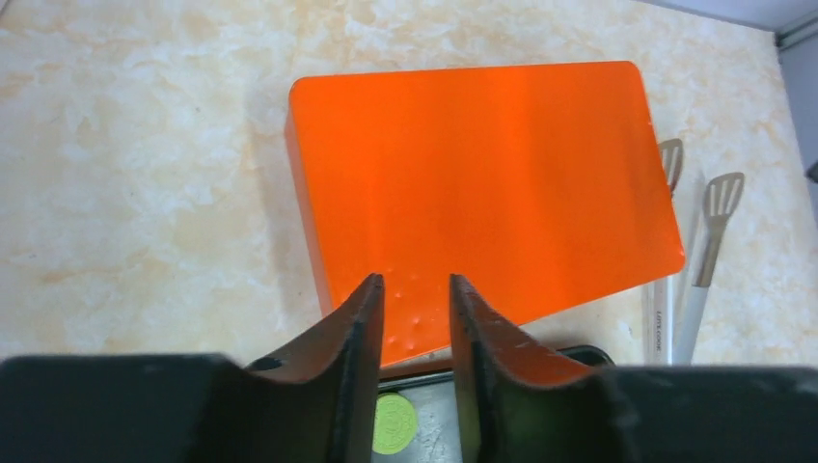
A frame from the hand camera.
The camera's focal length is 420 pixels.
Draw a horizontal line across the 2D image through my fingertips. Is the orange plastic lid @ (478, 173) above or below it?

above

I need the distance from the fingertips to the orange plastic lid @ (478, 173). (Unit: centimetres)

approx. 18.0 cm

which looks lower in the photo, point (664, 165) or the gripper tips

the gripper tips

